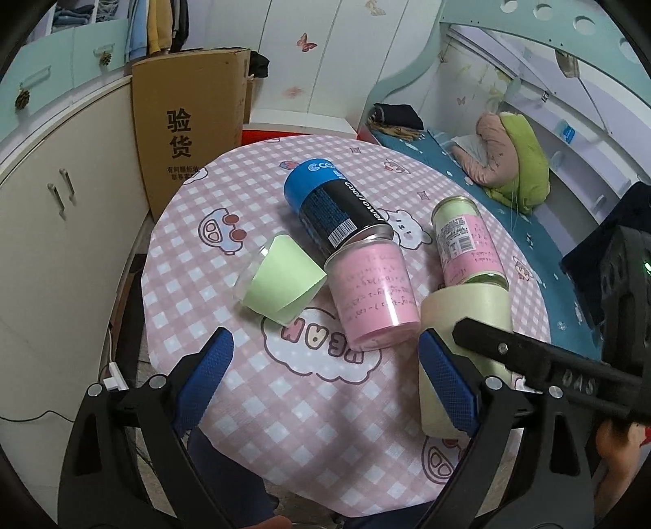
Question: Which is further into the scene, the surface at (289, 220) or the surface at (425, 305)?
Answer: Looks like the surface at (289, 220).

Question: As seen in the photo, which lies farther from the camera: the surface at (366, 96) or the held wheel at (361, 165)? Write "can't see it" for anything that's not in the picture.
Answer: can't see it

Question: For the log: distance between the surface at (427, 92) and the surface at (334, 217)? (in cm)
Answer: About 180.1 cm.

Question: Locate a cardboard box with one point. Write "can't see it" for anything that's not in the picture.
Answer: (187, 118)

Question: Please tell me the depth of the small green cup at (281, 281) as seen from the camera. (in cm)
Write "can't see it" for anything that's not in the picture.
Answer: It's about 15.4 cm away.

